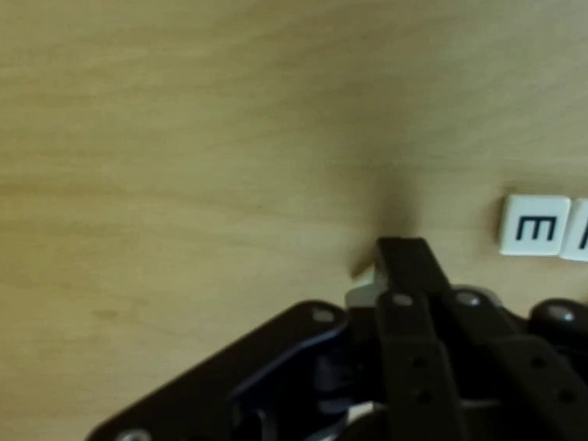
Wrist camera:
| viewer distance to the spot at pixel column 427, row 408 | 86 millimeters. |
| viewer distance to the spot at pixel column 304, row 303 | 124 millimeters. |
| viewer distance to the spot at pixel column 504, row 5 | 144 millimeters. |
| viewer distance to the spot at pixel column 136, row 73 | 151 millimeters. |
